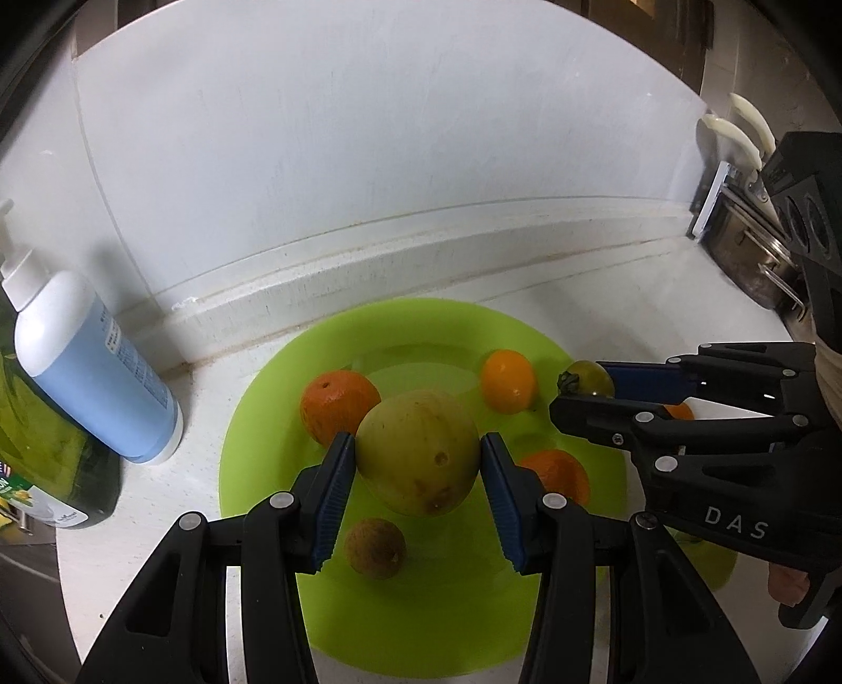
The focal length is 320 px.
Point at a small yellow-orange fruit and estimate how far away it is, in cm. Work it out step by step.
Position in the image: (508, 380)
Opposite edges: (500, 349), (516, 413)
Apparent size = sqrt((516 - 500)^2 + (413 - 349)^2) = 66 px
Actual size ≈ 3.6 cm
Distance = focal length * actual size / apparent size = 320 * 3.6 / 66 = 17.5 cm
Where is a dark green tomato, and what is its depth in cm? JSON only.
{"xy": [590, 378], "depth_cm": 12.8}
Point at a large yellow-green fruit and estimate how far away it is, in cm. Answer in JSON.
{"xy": [419, 461], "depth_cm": 9.8}
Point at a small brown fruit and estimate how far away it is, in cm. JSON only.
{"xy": [375, 547], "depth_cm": 11.5}
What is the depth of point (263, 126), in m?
0.13
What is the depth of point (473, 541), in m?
0.14
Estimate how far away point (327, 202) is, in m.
0.18
